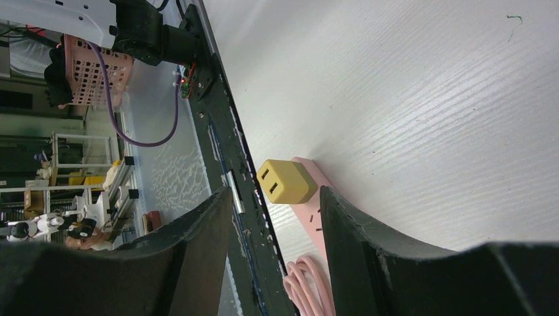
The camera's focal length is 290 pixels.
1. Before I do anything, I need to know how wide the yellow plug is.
approximately 2.1 in
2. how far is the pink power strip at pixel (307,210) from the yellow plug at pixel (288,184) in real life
approximately 1.8 in
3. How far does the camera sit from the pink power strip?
approximately 11.3 in
